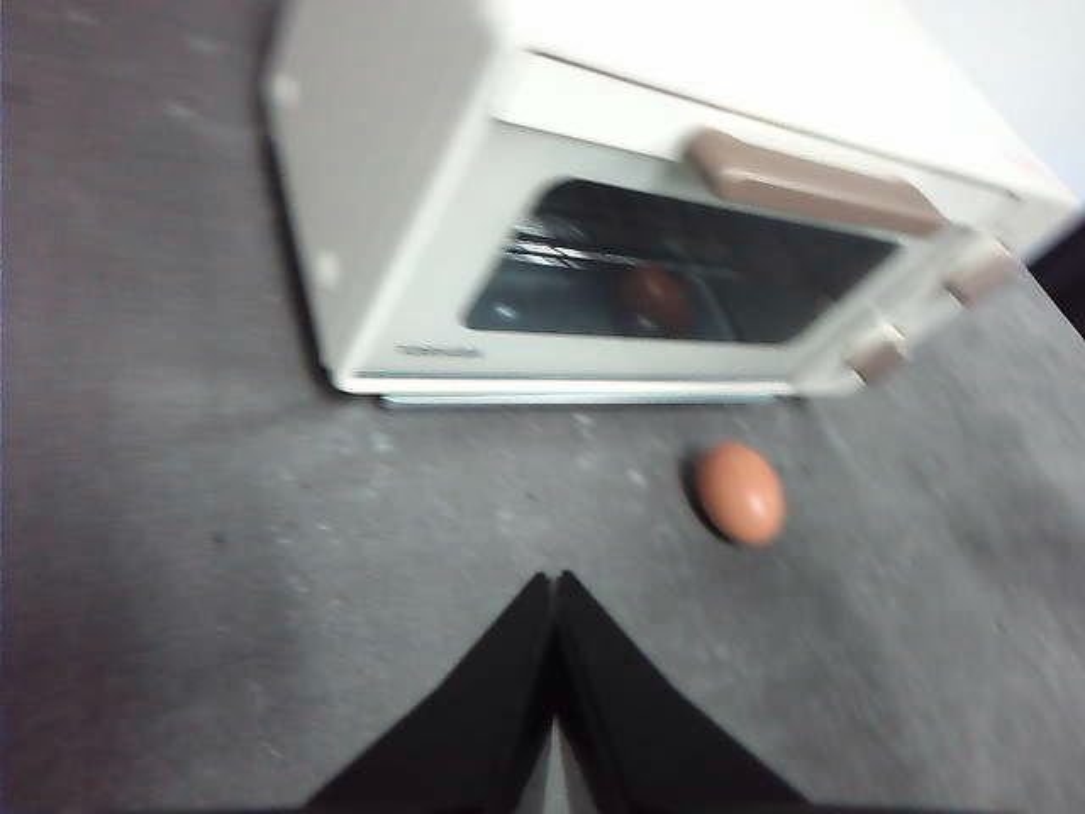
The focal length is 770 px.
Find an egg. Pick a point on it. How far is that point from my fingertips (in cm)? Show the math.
Where the fingertips would meet: at (561, 593), depth ≈ 12.3 cm
Egg: at (740, 490), depth ≈ 42.2 cm
Forward = object depth − fingertip depth = 42.2 − 12.3 = 29.9 cm
Right of the fingertips ≈ 10.0 cm
Down from the fingertips ≈ 1.6 cm
Total distance = √(forward² + right² + down²) = √(29.9² + 10.0² + 1.6²) = 31.6 cm
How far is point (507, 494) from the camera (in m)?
0.380
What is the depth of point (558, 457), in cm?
41.1
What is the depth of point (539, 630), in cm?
10.1
